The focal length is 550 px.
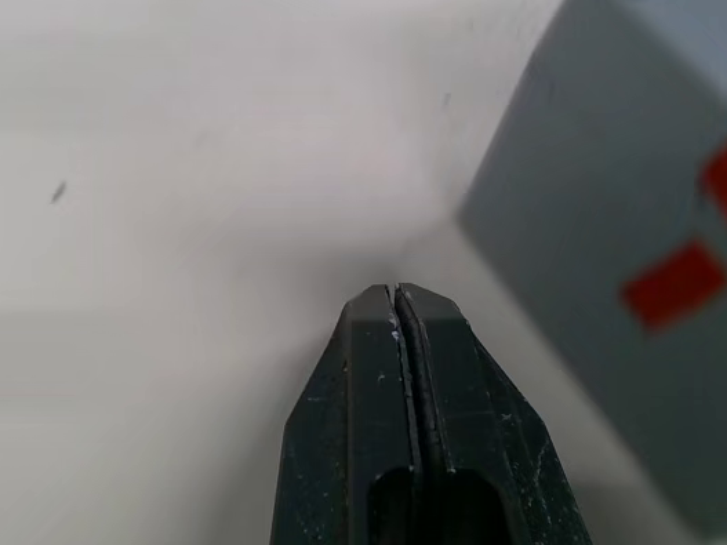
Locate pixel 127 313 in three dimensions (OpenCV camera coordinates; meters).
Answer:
(-0.041, 0.007, 0.092)

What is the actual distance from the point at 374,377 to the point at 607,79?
4.7cm

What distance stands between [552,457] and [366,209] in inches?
2.36

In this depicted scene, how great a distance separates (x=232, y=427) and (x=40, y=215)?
0.055 metres

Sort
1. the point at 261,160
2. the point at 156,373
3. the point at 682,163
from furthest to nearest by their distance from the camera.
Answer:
the point at 261,160, the point at 156,373, the point at 682,163

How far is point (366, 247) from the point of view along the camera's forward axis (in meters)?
0.104

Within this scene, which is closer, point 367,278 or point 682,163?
point 682,163

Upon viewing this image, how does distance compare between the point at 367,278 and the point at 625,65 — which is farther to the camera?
the point at 367,278

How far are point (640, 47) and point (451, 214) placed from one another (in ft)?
0.169

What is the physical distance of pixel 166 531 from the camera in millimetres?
76

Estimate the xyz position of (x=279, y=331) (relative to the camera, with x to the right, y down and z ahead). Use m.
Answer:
(-0.015, 0.010, 0.093)

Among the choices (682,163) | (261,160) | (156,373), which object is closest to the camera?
(682,163)

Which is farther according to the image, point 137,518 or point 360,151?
point 360,151

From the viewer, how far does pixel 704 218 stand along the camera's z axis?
6.4 centimetres

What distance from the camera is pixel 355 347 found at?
0.073 m

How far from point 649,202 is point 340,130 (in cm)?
6.6

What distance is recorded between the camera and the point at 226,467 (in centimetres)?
8.1

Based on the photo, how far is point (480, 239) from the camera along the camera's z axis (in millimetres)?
107

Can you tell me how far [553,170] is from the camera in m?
0.080

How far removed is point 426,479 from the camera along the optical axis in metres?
0.061

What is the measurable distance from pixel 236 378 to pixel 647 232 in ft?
0.210

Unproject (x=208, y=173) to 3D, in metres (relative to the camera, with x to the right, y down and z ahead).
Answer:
(-0.031, -0.020, 0.107)

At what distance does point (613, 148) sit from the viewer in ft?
0.231
